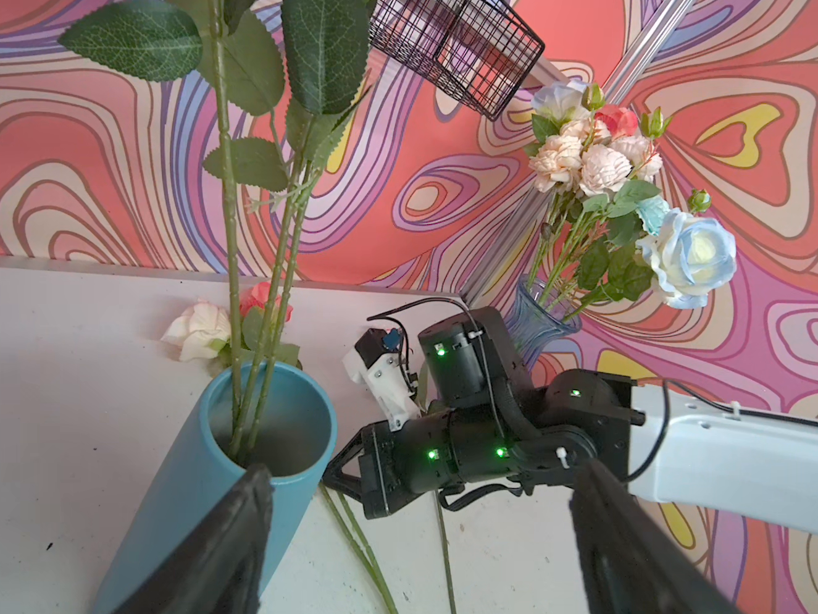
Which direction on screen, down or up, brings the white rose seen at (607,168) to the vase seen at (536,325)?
down
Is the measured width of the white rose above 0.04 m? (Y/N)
Y
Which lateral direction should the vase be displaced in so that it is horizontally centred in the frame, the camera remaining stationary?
left
